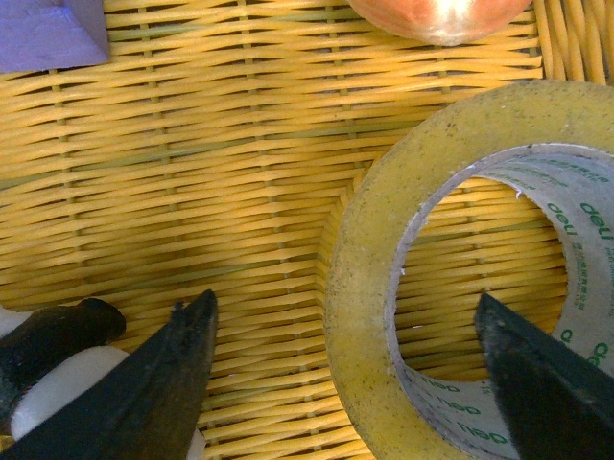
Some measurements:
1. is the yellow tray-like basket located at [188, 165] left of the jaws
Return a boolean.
True
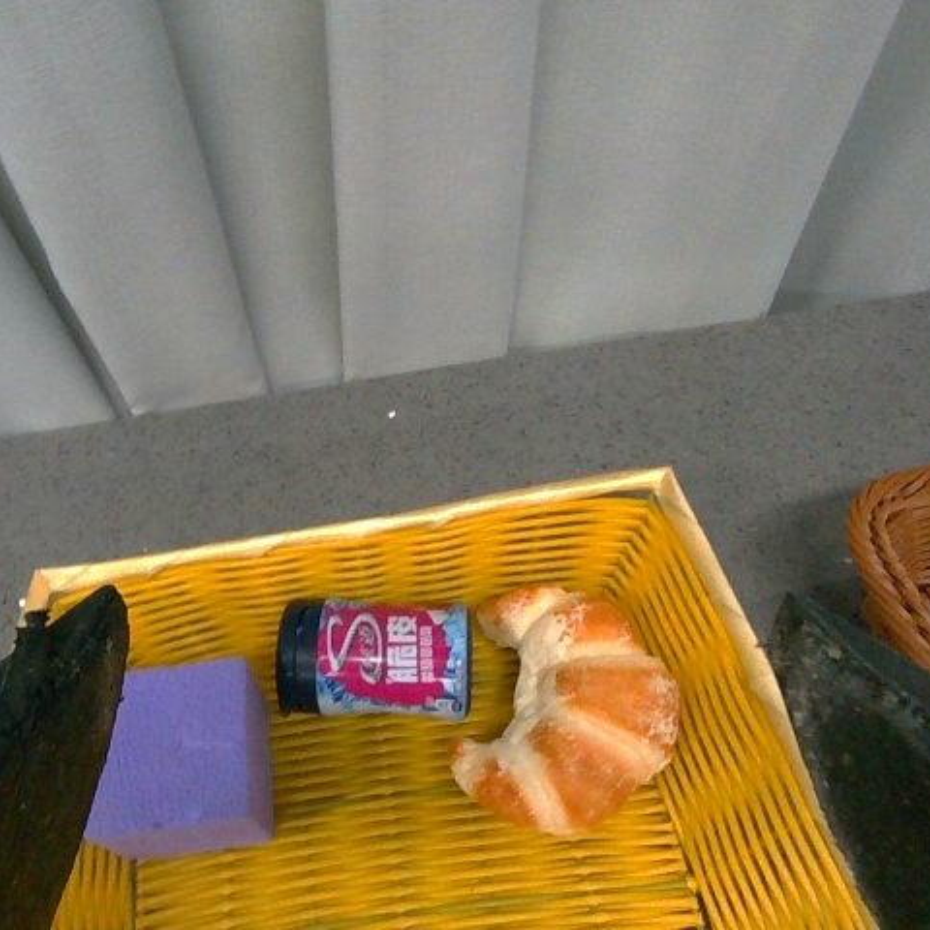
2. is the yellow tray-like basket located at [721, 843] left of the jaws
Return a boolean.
False
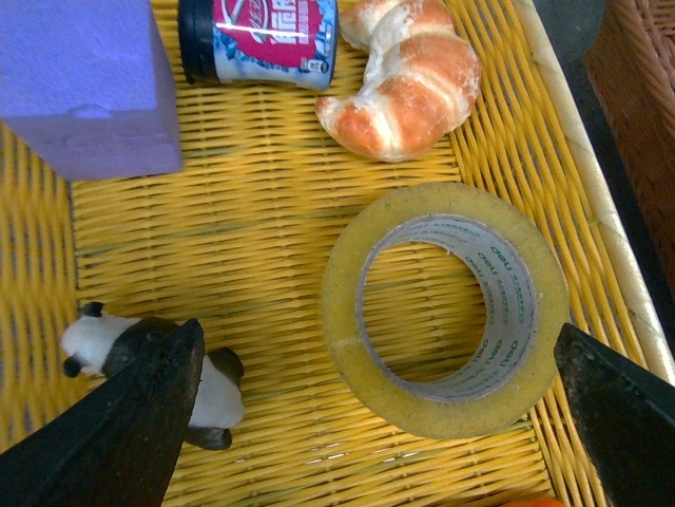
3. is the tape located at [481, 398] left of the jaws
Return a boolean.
False
